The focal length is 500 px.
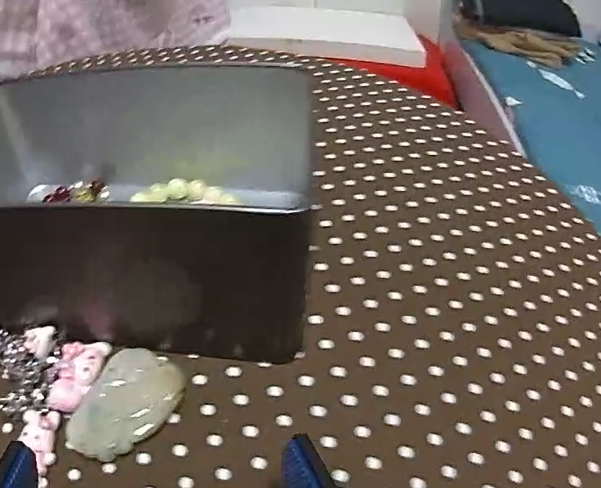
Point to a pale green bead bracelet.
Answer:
(180, 188)

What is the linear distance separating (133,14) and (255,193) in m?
0.861

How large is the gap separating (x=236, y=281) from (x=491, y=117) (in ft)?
3.512

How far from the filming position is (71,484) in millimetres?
136

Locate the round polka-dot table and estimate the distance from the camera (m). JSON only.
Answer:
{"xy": [447, 400], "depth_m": 0.171}

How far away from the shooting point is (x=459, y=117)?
1.043ft

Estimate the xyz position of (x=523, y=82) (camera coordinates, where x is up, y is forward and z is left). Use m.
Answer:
(0.386, 1.073, -0.543)

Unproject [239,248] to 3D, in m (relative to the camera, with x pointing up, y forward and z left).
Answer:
(-0.001, 0.139, 0.017)

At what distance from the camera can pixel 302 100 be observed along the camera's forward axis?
203 mm

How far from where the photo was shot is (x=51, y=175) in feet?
0.776

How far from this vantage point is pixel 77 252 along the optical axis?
0.142 metres

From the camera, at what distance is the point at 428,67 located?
125.9cm

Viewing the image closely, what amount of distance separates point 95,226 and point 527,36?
1.338m

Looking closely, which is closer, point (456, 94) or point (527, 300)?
point (527, 300)

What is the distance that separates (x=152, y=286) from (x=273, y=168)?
10.0 centimetres

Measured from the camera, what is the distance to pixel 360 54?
1.240 meters

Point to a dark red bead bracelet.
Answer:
(73, 190)

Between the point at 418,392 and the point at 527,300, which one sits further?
the point at 527,300

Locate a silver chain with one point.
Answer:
(20, 358)

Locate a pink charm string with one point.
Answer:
(73, 378)

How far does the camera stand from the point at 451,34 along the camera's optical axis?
1.339 metres

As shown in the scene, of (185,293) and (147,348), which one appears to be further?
(147,348)

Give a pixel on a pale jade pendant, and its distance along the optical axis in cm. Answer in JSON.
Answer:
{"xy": [126, 402], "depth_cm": 15.1}
